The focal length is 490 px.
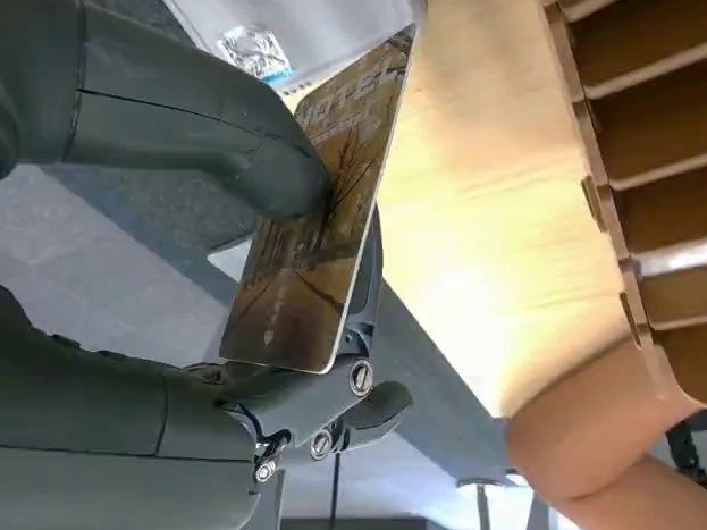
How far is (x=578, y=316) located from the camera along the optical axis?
390 mm

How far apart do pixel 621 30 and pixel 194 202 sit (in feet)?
4.426

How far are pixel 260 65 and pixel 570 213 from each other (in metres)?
0.202

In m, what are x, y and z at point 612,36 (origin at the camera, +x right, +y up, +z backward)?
(0.072, 0.064, -0.144)

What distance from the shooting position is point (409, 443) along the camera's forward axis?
10.366 feet

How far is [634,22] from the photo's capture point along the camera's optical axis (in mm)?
143

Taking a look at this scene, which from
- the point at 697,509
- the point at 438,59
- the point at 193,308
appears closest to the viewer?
the point at 438,59

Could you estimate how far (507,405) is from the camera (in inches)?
21.31

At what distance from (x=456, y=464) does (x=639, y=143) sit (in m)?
3.713

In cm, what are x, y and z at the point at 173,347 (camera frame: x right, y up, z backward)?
(-79.1, -36.3, -208.1)

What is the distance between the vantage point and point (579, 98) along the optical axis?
0.136 m

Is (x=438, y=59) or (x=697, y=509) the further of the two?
(x=697, y=509)

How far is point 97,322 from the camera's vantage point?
1.910 metres

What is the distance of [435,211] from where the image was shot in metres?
0.304

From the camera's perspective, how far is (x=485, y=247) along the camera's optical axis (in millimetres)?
330

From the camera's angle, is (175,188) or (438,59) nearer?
(438,59)

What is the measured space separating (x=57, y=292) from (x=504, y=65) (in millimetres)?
1910

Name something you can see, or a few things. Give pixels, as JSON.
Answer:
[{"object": "card", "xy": [320, 216]}]
